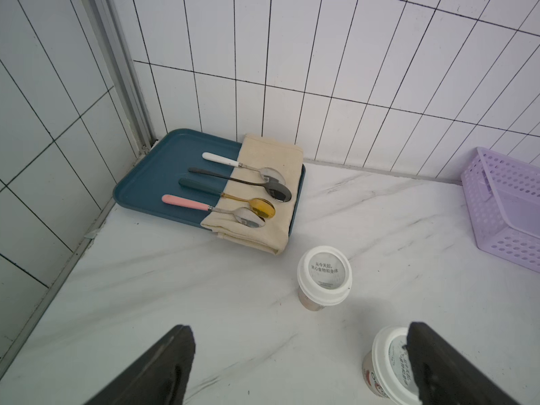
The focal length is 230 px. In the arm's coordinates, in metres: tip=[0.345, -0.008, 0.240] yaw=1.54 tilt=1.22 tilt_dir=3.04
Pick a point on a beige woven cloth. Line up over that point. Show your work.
Beige woven cloth: at (263, 152)
Where the gripper would land: (254, 392)
Error right in the image ~ -0.026 m (measured parallel to the ground, though from here the point appears right of the landing spot)
Error up in the image ~ 0.376 m
Image right, in the arm's axes = (cos(yaw), sin(yaw)) = (cos(1.54), sin(1.54)) = (0.031, 1.000)
Image up, in the arm's axes = (-sin(yaw), cos(yaw)) = (-1.000, 0.031)
Move = error right * image right + error up * image up = -0.026 * (0.031, 1.000) + 0.376 * (-1.000, 0.031) = (-0.377, -0.014) m
Target = tip + move = (0.345, -0.008) + (-0.377, -0.014) = (-0.032, -0.022) m
Distance to move = sqrt((-0.377)**2 + (-0.014)**2) = 0.377 m
Lined up before the move (within 0.02 m)? 0.377 >= 0.02, so no
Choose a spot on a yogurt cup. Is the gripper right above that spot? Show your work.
Yogurt cup: at (323, 266)
Where the gripper would land: (254, 392)
Error right in the image ~ 0.073 m
Error up in the image ~ 0.118 m
Image right, in the arm's axes = (cos(yaw), sin(yaw)) = (cos(1.54), sin(1.54)) = (0.031, 1.000)
Image up, in the arm's axes = (-sin(yaw), cos(yaw)) = (-1.000, 0.031)
Move = error right * image right + error up * image up = 0.073 * (0.031, 1.000) + 0.118 * (-1.000, 0.031) = (-0.116, 0.077) m
Target = tip + move = (0.345, -0.008) + (-0.116, 0.077) = (0.229, 0.069) m
Distance to move = sqrt((-0.116)**2 + 0.077**2) = 0.139 m
Lined up (within 0.02 m)? 0.139 >= 0.02, so no
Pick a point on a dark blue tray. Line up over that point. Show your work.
Dark blue tray: at (150, 180)
Where the gripper would land: (254, 392)
Error right in the image ~ -0.223 m
Error up in the image ~ 0.284 m
Image right, in the arm's axes = (cos(yaw), sin(yaw)) = (cos(1.54), sin(1.54)) = (0.031, 1.000)
Image up, in the arm's axes = (-sin(yaw), cos(yaw)) = (-1.000, 0.031)
Move = error right * image right + error up * image up = -0.223 * (0.031, 1.000) + 0.284 * (-1.000, 0.031) = (-0.291, -0.214) m
Target = tip + move = (0.345, -0.008) + (-0.291, -0.214) = (0.054, -0.222) m
Distance to move = sqrt((-0.291)**2 + (-0.214)**2) = 0.361 m
Lined up before the move (within 0.02 m)? 0.361 >= 0.02, so no
